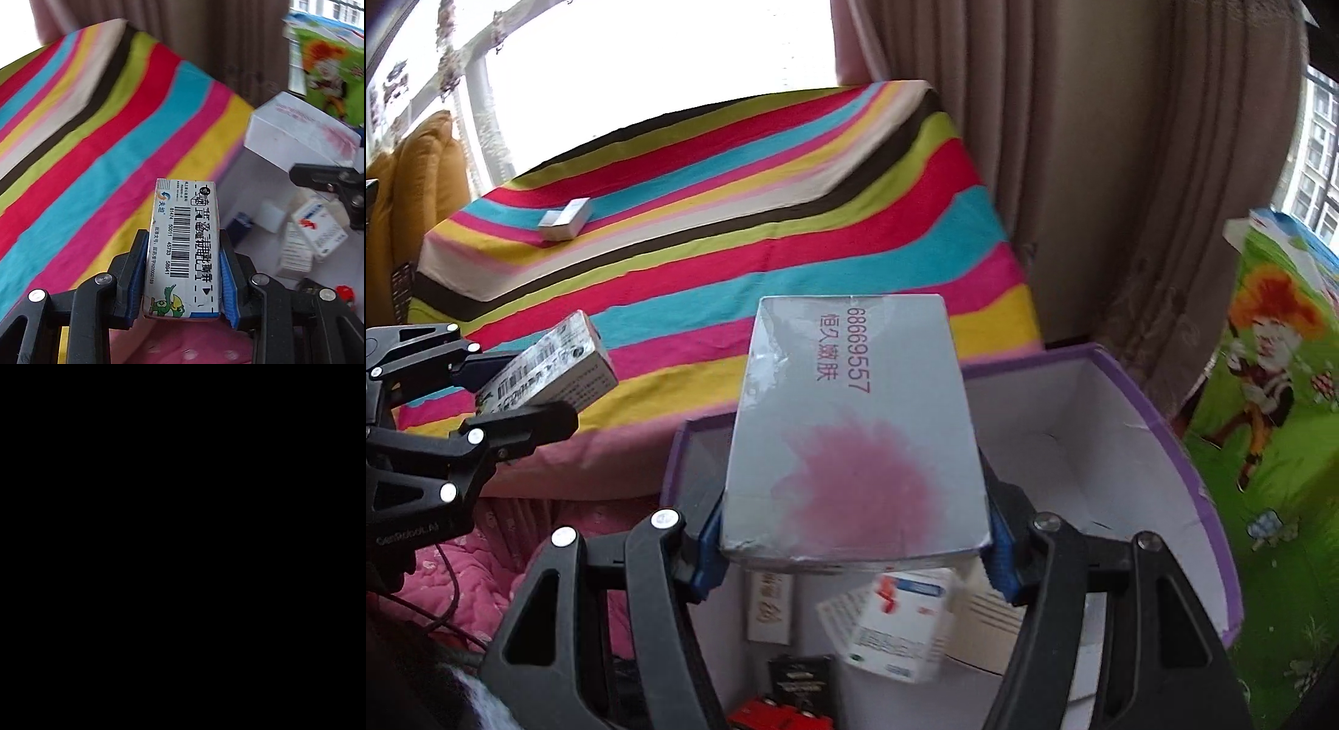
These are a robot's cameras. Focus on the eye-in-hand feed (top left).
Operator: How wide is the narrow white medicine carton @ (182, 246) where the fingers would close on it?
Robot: 32 mm
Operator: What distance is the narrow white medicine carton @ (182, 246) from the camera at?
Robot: 99 mm
